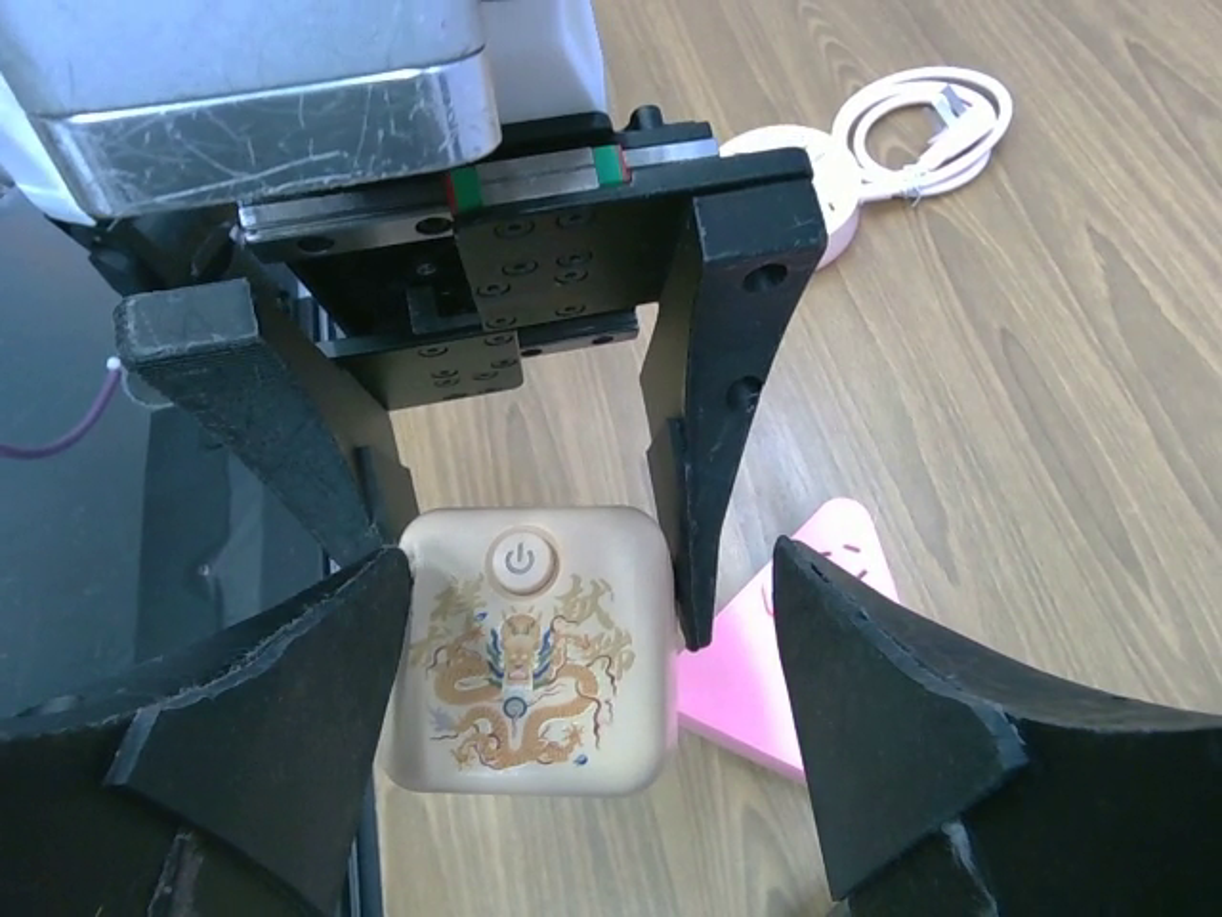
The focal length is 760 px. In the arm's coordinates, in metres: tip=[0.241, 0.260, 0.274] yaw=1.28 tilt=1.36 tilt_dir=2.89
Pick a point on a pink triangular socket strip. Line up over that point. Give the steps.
Pink triangular socket strip: at (732, 682)
Going straight down, the gripper lands at: (593, 569)
Error right in the image ≈ 0.019 m
Error up in the image ≈ 0.016 m (as if seen from straight overhead; perspective puts the point's pixel below the landing spot)
Image right, in the arm's axes = (cos(yaw), sin(yaw)) = (cos(1.28), sin(1.28)) = (0.287, 0.958)
Image up, in the arm's axes = (-sin(yaw), cos(yaw)) = (-0.958, 0.287)
Move = error right * image right + error up * image up = 0.019 * (0.287, 0.958) + 0.016 * (-0.958, 0.287) = (-0.010, 0.023) m
Target = tip + move = (0.241, 0.260) + (-0.010, 0.023) = (0.231, 0.283) m
Length of the move = sqrt((-0.010)^2 + 0.023^2) = 0.025 m
Lined up already (within 0.02 m)? 0.025 >= 0.02, so no
